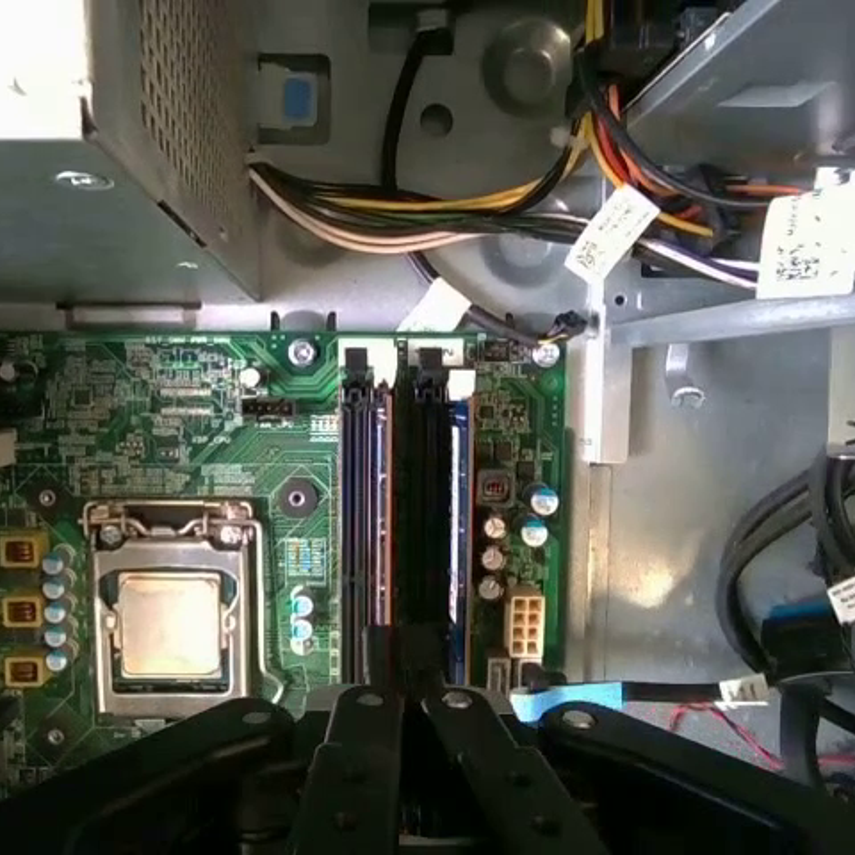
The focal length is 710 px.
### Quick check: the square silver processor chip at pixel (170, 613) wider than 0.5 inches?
Yes

